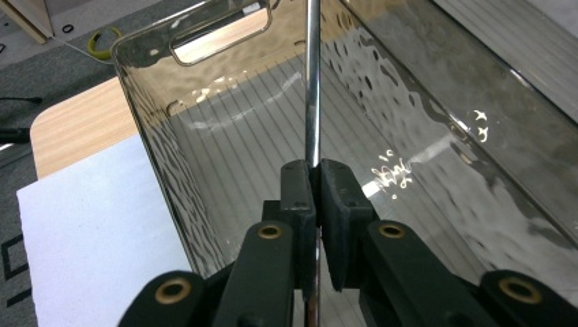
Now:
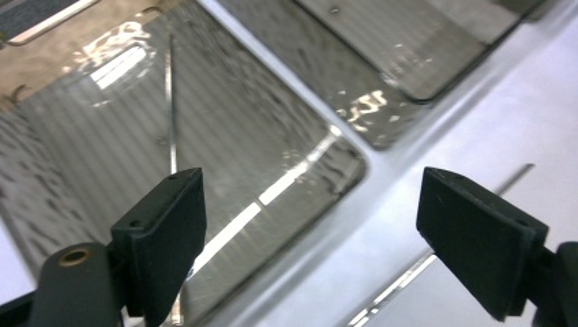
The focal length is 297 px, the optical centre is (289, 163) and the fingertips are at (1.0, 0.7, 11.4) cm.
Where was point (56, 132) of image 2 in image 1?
[199, 151]
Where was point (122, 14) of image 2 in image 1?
[276, 44]
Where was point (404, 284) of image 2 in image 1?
out of view
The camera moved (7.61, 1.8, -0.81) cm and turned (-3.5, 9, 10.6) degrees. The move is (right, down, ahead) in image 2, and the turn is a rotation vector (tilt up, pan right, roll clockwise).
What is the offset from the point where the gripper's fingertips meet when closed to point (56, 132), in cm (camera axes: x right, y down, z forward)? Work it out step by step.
Same point in image 1: (199, 151)
Lens distortion: small
With the camera's turn undone = (199, 151) rotated by (3.5, -9, -10.6) degrees = (142, 154)
Disparity in x = 142 - 56 = 86 px
Pixels from centre = 142 - 289 = -147 px
Depth = (focal length * move right - pixels from centre * move ahead) / disparity = (297 * 7.61 - (-147) * (-0.81)) / 86 = (2260.17 - 119.07) / 86 = 2141.1 / 86 = 24.9 cm
Right of the camera ≈ -19.7 cm
Down from the camera ≈ -2.6 cm
Offset = (right, down, depth) - fingertips = (-19.7, -2.6, 24.9) - (1.0, 0.7, 11.4) = (-20.7, -3.3, 13.5) cm
Would the fingertips close on that exact spot? no
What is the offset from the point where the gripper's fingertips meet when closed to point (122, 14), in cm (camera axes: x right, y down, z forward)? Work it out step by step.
Same point in image 1: (276, 44)
Lens distortion: small
With the camera's turn undone = (276, 44) rotated by (3.5, -9, -10.6) degrees = (203, 28)
Disparity in x = 203 - 122 = 81 px
Pixels from centre = 203 - 289 = -86 px
Depth = (focal length * move right - pixels from centre * move ahead) / disparity = (297 * 7.61 - (-86) * (-0.81)) / 81 = (2260.17 - 69.66) / 81 = 2190.51 / 81 = 27.0 cm
Right of the camera ≈ -15.4 cm
Down from the camera ≈ -13.8 cm
Offset = (right, down, depth) - fingertips = (-15.4, -13.8, 27.0) - (1.0, 0.7, 11.4) = (-16.4, -14.5, 15.6) cm
Would the fingertips close on that exact spot? no
